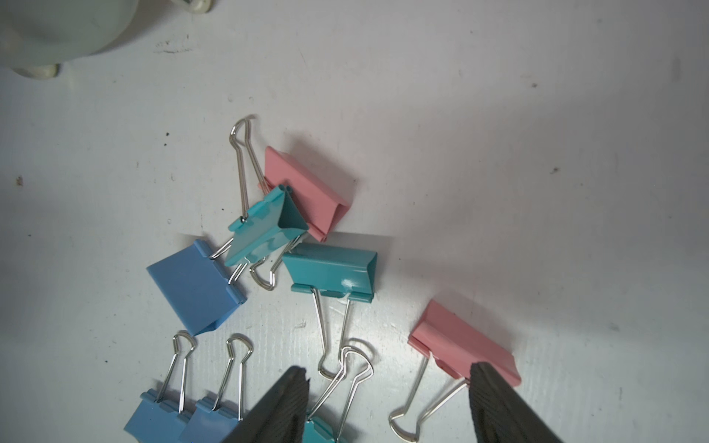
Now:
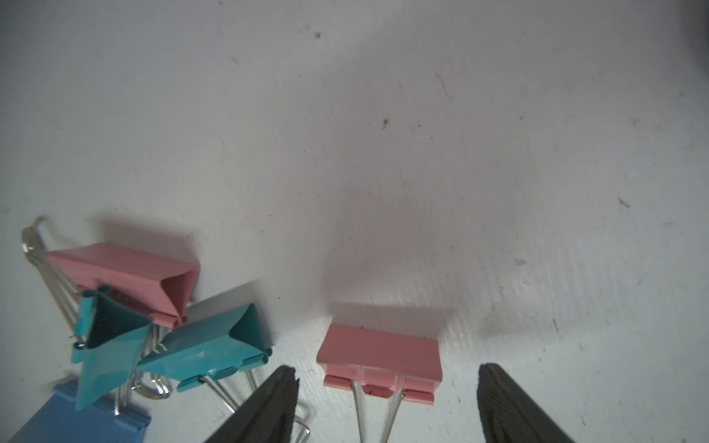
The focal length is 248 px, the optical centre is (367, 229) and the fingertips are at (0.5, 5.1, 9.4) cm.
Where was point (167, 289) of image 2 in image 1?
[335, 212]
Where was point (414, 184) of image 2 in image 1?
[555, 227]
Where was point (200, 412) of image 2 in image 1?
[287, 314]
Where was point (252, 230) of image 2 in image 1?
[407, 199]
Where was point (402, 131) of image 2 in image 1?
[565, 183]
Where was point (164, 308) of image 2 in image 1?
[320, 224]
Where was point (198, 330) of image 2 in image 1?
[331, 252]
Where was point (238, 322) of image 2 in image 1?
[370, 262]
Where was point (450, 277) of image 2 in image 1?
[549, 311]
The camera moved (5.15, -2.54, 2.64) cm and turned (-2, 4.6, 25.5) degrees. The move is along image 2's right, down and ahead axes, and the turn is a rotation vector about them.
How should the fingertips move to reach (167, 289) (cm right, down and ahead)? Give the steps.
In image 1: (335, 212)
Lens distortion: small
With the camera's turn undone = (335, 212) rotated by (2, -4.6, -25.5) degrees = (309, 223)
Shift in x = 309 - 167 = 142 px
Pixels from centre = 309 - 367 = -58 px
Depth = (focal length × move right - pixels from centre × move ahead) / shift = (248 × 5.15 - (-58) × 2.64) / 142 = (1277.2 - (-153.12)) / 142 = 1430.32 / 142 = 10.1 cm
Right of the camera ≈ -8.2 cm
Down from the camera ≈ 2.3 cm
Offset = (right, down, depth) - fingertips = (-8.2, 2.3, 10.1) - (0.5, 5.1, 9.4) = (-8.7, -2.8, 0.7) cm
Would closing now pinch that exact spot? no
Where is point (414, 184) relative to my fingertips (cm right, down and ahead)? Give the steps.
In image 1: (555, 227)
Lens distortion: small
With the camera's turn undone = (555, 227) rotated by (2, -4.6, -25.5) degrees = (507, 146)
Shift in x = 507 - 414 = 93 px
Pixels from centre = 507 - 367 = 140 px
Depth = (focal length × move right - pixels from centre × move ahead) / shift = (248 × 5.15 - 140 × 2.64) / 93 = (1277.2 - 369.6) / 93 = 907.6 / 93 = 9.8 cm
Right of the camera = (x - centre x) × depth / focal length = (414 - 367) × 9.8 / 248 = 1.9 cm
Down from the camera = (y - centre y) × depth / focal length = (184 - 229) × 9.8 / 248 = -1.8 cm
Offset = (right, down, depth) - fingertips = (1.9, -1.8, 9.8) - (0.5, 5.1, 9.4) = (1.4, -6.9, 0.4) cm
Would closing now pinch that exact spot? no
